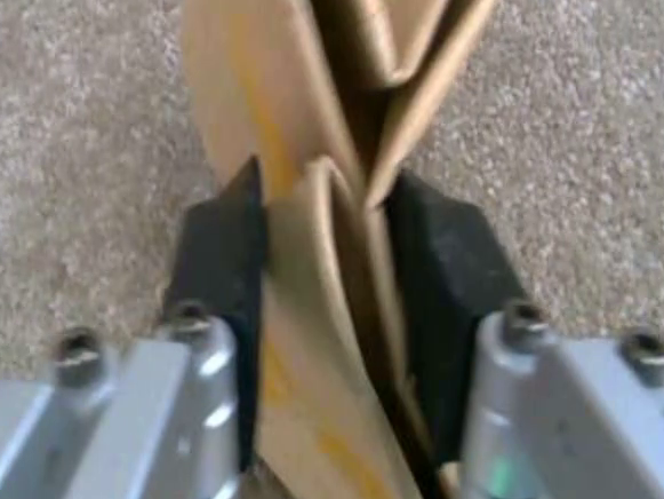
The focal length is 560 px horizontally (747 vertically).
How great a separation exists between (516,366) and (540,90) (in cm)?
13.7

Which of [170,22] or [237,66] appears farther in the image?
[170,22]

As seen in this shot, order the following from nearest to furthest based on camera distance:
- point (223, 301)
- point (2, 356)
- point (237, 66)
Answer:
point (223, 301), point (237, 66), point (2, 356)

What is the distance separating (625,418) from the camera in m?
0.068

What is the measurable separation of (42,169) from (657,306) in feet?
0.677

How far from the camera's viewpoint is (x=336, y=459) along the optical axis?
0.408 ft

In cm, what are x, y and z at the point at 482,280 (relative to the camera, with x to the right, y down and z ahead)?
(2.4, 0.4, 9.4)

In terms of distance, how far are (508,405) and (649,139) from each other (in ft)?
0.472

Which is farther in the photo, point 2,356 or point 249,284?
point 2,356

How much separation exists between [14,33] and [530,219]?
0.197m

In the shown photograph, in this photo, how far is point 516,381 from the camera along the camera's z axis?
0.083m

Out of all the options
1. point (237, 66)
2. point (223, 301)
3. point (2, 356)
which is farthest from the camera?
point (2, 356)

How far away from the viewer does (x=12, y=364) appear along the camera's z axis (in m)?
0.174

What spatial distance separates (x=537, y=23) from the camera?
0.676 ft

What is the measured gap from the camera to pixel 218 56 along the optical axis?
13.7 cm

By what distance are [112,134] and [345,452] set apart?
0.417 ft

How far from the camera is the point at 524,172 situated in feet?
0.632

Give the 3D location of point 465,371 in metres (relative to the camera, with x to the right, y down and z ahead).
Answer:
(0.021, 0.014, 0.092)

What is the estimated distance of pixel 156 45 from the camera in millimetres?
203

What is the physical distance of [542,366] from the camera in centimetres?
8.0

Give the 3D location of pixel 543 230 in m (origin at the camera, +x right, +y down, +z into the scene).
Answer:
(0.068, -0.005, 0.188)

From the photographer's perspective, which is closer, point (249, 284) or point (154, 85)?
point (249, 284)

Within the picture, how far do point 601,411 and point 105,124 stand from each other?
176mm
